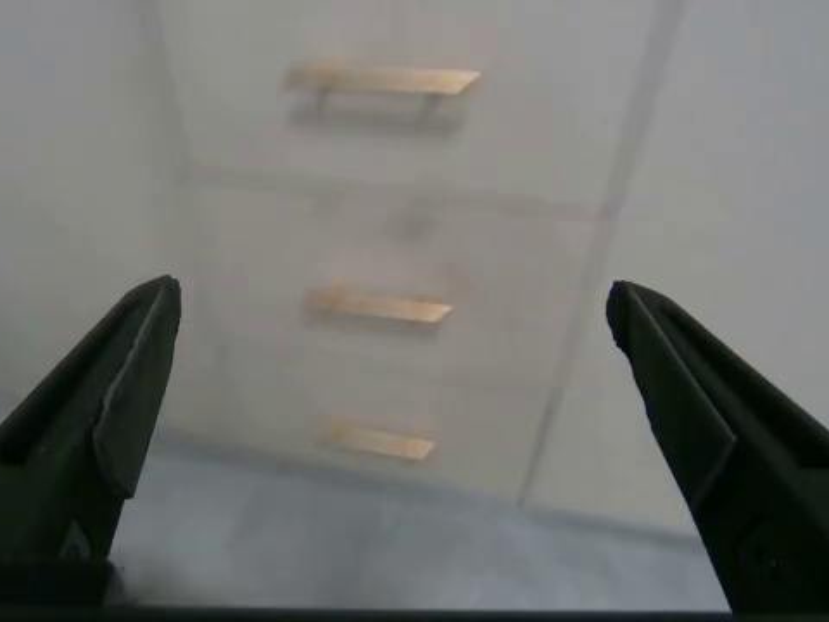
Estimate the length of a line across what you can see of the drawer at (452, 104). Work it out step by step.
Physical span ≈ 37.6 cm
Opposite edges: (180, 104), (624, 104)
Span in the image = 624 - 180 = 444 px
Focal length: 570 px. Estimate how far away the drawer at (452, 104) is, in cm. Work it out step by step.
Distance from the camera = focal length * physical span / span in the image = 570 * 37.6 / 444 = 48.3 cm
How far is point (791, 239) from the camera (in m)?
0.47
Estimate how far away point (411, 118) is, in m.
0.48
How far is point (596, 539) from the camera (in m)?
0.76
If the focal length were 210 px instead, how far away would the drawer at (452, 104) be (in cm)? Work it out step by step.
Distance from the camera = focal length * physical span / span in the image = 210 * 37.6 / 444 = 17.8 cm
